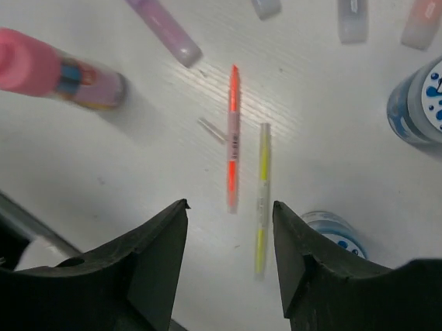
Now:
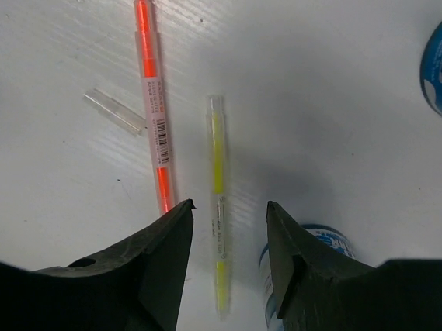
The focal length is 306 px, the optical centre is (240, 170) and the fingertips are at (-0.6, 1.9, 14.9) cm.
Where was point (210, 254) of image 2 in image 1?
[253, 223]
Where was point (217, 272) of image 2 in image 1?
[258, 238]
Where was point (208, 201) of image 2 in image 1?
[255, 184]
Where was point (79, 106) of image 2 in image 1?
[194, 125]
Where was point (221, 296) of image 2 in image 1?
[259, 259]
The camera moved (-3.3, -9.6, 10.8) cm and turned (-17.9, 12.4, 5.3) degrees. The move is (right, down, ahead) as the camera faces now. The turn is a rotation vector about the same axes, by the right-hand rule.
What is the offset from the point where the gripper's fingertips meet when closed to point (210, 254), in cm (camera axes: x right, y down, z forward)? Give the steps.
Same point in image 1: (253, 223)
Lens distortion: small
With the camera's turn undone = (253, 223) rotated by (17.9, -12.4, -5.3) degrees = (186, 128)
Disparity in y = 128 - 254 = -126 px
Pixels from centre = 128 - 170 = -42 px
Depth = (focal length * move down - pixels from centre * move ahead) / disparity = (306 * (-9.6) - (-42) * 10.8) / (-126) = (-2937.6 - (-453.6)) / (-126) = -2484 / (-126) = 19.7 cm
Right of the camera = (x - centre x) * depth / focal length = (210 - 240) * 19.7 / 306 = -1.9 cm
Down from the camera = (y - centre y) * depth / focal length = (254 - 170) * 19.7 / 306 = 5.4 cm
From the fingertips = (right, down, depth) - fingertips = (-1.9, 5.4, 19.7) - (-0.6, 1.9, 14.9) = (-1.3, 3.5, 4.8) cm
Between the fingers? no
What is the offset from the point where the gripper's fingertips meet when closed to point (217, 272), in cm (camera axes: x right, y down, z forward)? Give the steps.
Same point in image 1: (258, 238)
Lens distortion: small
With the camera's turn undone = (258, 238) rotated by (17.9, -12.4, -5.3) degrees = (193, 142)
Disparity in y = 142 - 272 = -130 px
Pixels from centre = 142 - 170 = -28 px
Depth = (focal length * move down - pixels from centre * move ahead) / disparity = (306 * (-9.6) - (-28) * 10.8) / (-130) = (-2937.6 - (-302.4)) / (-130) = -2635.2 / (-130) = 20.3 cm
Right of the camera = (x - centre x) * depth / focal length = (217 - 240) * 20.3 / 306 = -1.5 cm
Down from the camera = (y - centre y) * depth / focal length = (272 - 170) * 20.3 / 306 = 6.8 cm
From the fingertips = (right, down, depth) - fingertips = (-1.5, 6.8, 20.3) - (-0.6, 1.9, 14.9) = (-0.9, 4.9, 5.4) cm
Between the fingers? no
